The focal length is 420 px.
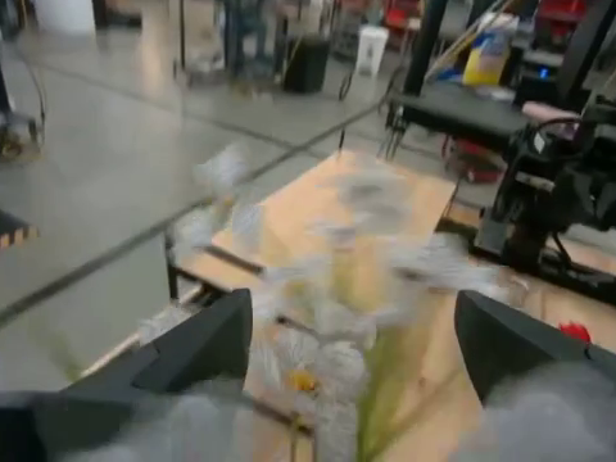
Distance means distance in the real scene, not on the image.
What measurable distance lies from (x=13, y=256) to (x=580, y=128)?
223.3 cm

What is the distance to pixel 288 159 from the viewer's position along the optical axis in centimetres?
311.9

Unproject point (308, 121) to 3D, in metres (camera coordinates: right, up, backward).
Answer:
(0.010, 1.026, -3.907)

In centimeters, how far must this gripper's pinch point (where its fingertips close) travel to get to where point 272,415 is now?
36.2

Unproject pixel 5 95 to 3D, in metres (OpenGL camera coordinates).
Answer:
(-2.122, 0.951, -2.954)

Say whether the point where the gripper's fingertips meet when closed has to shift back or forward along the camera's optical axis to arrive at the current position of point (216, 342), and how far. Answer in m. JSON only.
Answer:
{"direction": "back", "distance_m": 0.031}

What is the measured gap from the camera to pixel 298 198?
50.8cm

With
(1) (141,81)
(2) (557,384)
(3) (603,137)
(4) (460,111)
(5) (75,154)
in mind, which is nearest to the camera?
(2) (557,384)

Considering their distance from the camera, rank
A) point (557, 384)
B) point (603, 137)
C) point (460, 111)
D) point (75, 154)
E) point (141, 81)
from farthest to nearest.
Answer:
1. point (141, 81)
2. point (75, 154)
3. point (460, 111)
4. point (603, 137)
5. point (557, 384)

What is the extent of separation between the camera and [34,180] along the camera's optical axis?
2535 mm

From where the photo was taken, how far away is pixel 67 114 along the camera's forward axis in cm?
342.4

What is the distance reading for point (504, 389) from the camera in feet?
0.270

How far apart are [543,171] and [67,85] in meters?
4.527

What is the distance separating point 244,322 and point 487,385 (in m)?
0.056

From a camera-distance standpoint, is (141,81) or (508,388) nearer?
(508,388)

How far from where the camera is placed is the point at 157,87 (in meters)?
4.208

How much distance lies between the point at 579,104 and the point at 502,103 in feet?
0.791

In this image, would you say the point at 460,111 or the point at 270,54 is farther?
the point at 270,54

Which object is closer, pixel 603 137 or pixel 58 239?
pixel 603 137

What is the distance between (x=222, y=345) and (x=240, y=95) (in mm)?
4574

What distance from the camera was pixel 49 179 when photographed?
100.67 inches

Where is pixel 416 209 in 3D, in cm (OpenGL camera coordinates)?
(14.0, 2.7, -53.1)

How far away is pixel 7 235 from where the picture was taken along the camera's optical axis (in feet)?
6.749

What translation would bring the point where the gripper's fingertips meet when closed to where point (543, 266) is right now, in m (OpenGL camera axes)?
(0.390, -0.040, -0.588)

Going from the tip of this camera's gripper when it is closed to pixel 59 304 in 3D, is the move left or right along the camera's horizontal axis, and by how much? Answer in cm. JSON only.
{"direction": "left", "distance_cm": 103.4}

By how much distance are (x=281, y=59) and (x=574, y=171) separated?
425.7 centimetres

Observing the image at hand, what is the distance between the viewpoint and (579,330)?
1.777 feet
